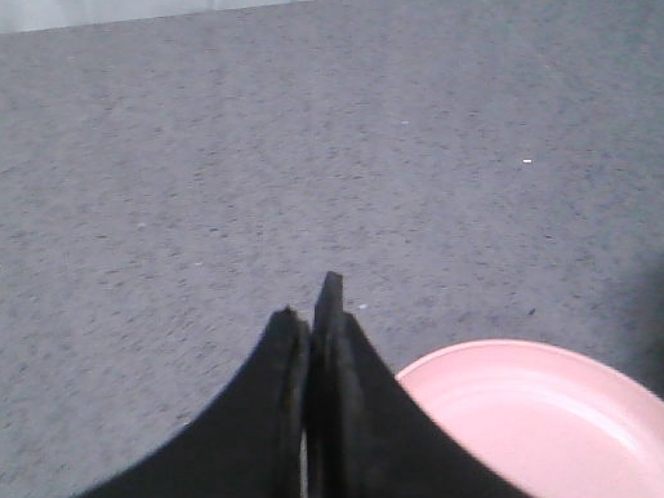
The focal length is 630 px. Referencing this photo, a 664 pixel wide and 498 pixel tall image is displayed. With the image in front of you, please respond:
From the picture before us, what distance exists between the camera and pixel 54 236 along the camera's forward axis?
16.52 inches

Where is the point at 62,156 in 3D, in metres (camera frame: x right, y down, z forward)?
(-0.201, -0.069, 0.466)

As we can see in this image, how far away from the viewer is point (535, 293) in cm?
41.5

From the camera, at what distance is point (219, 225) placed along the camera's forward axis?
1.429 feet

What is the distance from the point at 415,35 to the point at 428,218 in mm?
237

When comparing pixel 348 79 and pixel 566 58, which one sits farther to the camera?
pixel 566 58

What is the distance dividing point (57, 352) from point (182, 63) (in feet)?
0.947

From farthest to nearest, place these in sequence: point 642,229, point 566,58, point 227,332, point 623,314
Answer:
point 566,58, point 642,229, point 623,314, point 227,332

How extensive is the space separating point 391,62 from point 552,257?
0.790ft

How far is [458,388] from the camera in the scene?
355 mm

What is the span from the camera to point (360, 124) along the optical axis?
1.683 ft

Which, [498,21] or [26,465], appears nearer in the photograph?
[26,465]

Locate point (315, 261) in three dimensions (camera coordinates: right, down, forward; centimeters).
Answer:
(-1.1, 0.8, 42.1)

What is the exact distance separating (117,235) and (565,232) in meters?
0.310

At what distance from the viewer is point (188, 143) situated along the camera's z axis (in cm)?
48.4

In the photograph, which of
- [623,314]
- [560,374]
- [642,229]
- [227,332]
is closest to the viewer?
[560,374]

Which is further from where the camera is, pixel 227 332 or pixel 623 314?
pixel 623 314

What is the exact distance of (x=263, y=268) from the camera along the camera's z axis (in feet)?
1.360

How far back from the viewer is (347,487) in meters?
0.079

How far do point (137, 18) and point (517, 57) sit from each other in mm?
360

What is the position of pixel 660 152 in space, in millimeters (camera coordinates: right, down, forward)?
(264, -78, 514)

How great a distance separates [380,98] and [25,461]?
371mm

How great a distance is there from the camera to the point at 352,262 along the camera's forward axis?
42.2 cm
